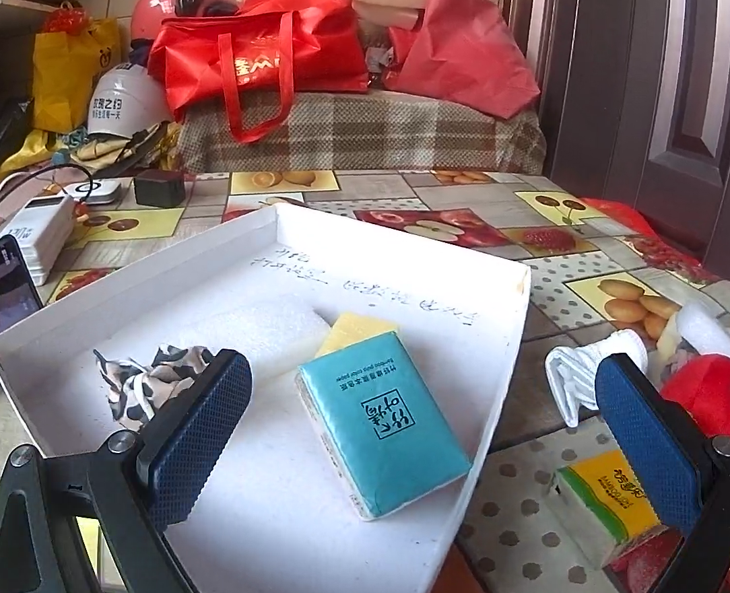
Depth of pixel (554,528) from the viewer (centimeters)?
Approximately 16 centimeters
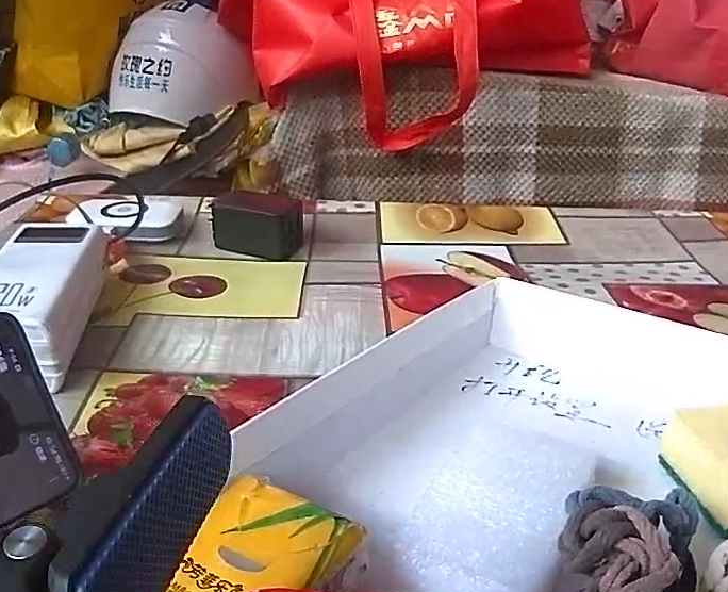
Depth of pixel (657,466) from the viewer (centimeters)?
Approximately 26 centimeters
